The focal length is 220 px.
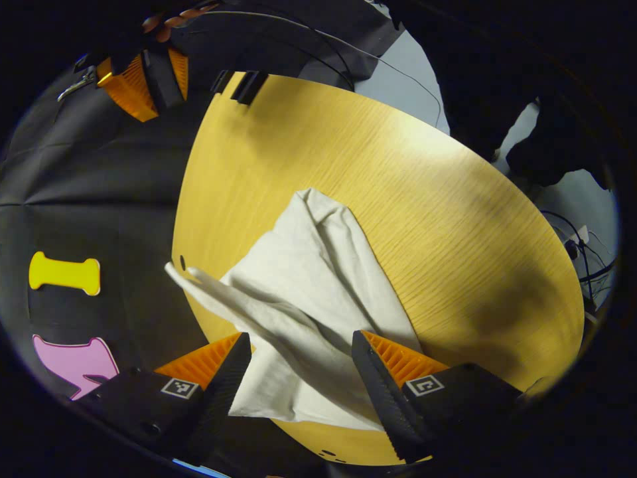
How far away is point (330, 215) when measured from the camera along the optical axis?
18.3 centimetres

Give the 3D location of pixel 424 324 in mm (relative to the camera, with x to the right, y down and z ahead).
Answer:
(89, 77, 145)

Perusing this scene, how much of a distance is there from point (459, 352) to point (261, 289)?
20.7 centimetres

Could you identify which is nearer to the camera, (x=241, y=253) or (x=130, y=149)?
(x=241, y=253)

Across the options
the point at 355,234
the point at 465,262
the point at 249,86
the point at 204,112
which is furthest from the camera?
the point at 204,112

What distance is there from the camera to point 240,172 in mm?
295

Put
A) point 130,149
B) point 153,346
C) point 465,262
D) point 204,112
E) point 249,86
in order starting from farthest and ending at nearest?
point 204,112 > point 130,149 > point 153,346 > point 249,86 > point 465,262

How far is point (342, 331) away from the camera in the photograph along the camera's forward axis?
16.8 cm

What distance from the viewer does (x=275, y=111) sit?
235 millimetres

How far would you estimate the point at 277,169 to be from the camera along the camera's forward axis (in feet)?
0.791

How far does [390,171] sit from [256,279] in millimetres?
178

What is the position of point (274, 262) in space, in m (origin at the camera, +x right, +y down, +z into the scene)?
(-0.044, 0.027, 0.207)

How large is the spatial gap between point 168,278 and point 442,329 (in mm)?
606

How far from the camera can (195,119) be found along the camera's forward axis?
2.516 feet

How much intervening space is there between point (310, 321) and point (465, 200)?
17.2 centimetres

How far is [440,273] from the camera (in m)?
0.138

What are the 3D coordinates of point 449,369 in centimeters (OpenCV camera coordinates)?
(6.4, 6.8, 6.7)

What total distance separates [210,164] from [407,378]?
0.470m

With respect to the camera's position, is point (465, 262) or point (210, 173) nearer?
point (465, 262)

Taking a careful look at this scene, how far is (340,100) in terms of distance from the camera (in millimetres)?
173

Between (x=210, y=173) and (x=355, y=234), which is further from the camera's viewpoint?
(x=210, y=173)

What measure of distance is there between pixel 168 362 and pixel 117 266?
305 millimetres

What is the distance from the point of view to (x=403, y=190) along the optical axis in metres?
0.151
